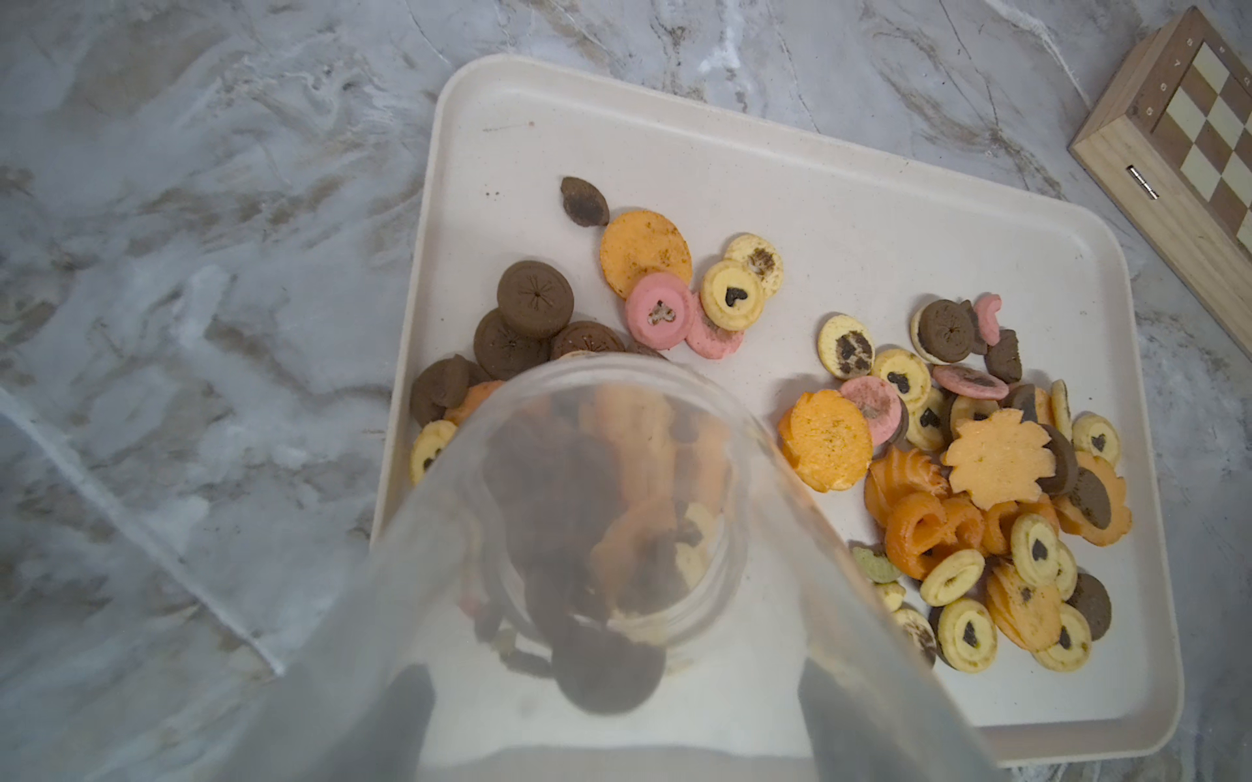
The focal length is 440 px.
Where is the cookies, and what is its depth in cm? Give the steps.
Position in the image: (981, 475)
Endpoints: (989, 416), (1008, 501)
Apparent size = sqrt((1008 - 989)**2 + (501 - 416)**2) = 87 px
True size ~ 3.8 cm
Distance = focal length * true size / apparent size = 440 * 3.8 / 87 = 19.2 cm
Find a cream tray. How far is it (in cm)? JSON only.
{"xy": [744, 169], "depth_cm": 21.5}
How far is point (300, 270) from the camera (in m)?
0.166
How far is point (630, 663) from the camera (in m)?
0.098
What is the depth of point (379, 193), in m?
0.176
